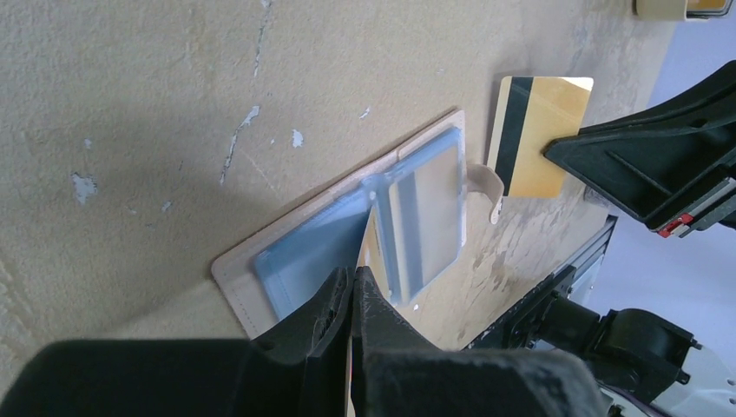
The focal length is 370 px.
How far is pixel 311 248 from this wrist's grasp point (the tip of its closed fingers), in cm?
2.8

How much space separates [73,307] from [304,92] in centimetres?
10.4

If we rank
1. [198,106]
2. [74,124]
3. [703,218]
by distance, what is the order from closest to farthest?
[74,124], [198,106], [703,218]

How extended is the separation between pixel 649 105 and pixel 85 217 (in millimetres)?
723

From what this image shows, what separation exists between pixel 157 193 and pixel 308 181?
5.9cm

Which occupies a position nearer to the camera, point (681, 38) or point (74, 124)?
point (74, 124)

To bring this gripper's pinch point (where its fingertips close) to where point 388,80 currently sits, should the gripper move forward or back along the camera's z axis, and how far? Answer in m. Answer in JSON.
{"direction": "forward", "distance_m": 0.023}

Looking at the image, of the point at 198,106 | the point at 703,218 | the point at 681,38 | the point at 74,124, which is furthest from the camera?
the point at 681,38

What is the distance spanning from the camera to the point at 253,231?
5.86 inches

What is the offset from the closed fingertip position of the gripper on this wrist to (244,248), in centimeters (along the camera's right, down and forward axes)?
(-4.3, -1.1, -0.2)

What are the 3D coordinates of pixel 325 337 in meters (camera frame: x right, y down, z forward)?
(-0.010, 0.026, 0.078)

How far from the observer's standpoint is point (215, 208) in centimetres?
13.4

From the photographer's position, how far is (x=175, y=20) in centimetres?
10.5

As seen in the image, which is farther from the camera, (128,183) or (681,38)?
(681,38)

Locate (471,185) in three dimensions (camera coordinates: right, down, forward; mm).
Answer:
(65, -17, 246)

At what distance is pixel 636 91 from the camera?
48.6 centimetres

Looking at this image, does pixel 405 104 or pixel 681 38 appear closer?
pixel 405 104

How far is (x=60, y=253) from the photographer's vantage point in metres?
0.106

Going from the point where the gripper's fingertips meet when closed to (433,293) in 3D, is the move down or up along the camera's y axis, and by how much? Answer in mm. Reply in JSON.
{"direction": "down", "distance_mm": 36}

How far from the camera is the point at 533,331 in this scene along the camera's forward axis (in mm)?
468

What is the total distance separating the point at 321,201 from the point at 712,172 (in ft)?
0.749

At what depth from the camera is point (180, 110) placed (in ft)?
0.376

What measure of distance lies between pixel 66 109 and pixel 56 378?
0.093m

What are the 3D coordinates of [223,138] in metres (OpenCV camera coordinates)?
(-0.051, -0.025, 0.127)

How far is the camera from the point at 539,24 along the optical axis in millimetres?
249

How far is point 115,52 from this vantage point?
0.099m

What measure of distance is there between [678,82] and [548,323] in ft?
1.362
